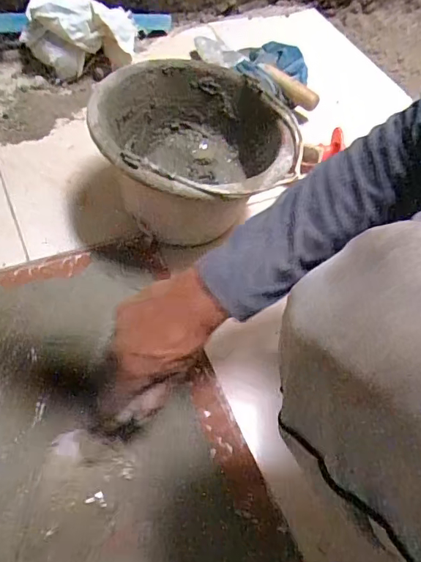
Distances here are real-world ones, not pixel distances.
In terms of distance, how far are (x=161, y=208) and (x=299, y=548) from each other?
0.43 meters

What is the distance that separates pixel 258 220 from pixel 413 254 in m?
0.22

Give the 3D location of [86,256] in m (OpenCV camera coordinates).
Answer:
(-0.167, -0.034, 0.613)

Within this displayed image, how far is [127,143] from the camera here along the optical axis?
63.4 centimetres

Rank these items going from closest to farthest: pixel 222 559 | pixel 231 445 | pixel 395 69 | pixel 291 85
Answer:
pixel 222 559, pixel 231 445, pixel 291 85, pixel 395 69

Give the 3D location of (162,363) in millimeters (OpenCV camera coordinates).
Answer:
(-43, 72, 405)

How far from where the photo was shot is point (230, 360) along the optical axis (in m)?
0.59

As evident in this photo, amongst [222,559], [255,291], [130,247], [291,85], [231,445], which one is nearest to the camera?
[255,291]

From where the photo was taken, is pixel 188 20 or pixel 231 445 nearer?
pixel 231 445

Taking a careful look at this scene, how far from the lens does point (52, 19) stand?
2.458 feet

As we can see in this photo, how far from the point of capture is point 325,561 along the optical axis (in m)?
0.46

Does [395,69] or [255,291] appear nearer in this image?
[255,291]

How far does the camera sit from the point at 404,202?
36.9 centimetres

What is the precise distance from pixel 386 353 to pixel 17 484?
15.96 inches

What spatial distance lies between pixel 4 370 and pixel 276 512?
0.33 meters

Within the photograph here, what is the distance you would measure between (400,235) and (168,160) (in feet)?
1.69

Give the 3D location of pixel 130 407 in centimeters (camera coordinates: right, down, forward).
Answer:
(-7.6, 12.0, 43.4)

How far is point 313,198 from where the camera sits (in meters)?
0.39

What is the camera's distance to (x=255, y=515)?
471 mm

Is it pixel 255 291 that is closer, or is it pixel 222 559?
pixel 255 291

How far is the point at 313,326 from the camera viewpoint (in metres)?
0.22

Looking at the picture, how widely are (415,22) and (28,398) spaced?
1.42 meters

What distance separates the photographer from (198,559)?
1.451 ft
